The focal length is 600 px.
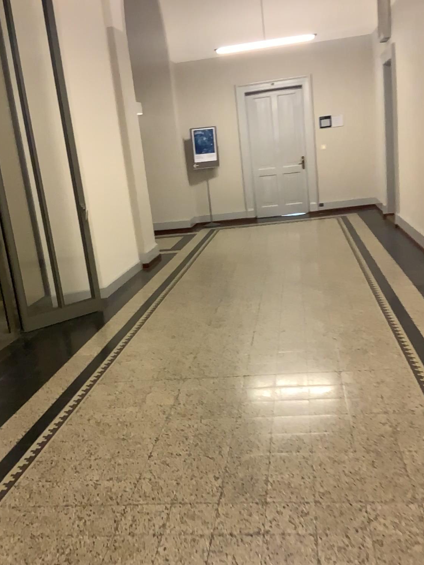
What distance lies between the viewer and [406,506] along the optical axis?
7.77ft

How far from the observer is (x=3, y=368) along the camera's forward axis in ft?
14.7

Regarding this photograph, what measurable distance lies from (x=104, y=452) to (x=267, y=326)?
6.77ft

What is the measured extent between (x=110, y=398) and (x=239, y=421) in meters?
0.92

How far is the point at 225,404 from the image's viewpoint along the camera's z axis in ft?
11.4

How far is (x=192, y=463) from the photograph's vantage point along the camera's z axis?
285 centimetres

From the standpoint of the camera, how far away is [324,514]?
2365 millimetres

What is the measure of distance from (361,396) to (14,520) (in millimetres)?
1921

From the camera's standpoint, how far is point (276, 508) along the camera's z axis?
2.43 meters

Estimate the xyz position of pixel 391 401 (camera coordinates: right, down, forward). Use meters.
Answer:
(0.98, 0.65, 3.28)

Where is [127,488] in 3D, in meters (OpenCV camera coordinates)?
(-0.38, 0.94, 2.70)

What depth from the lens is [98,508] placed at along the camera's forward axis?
8.43 feet

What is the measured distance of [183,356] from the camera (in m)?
4.30

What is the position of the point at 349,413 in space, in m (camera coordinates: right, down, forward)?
(0.73, 0.70, 3.20)

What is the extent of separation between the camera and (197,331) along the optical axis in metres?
4.80
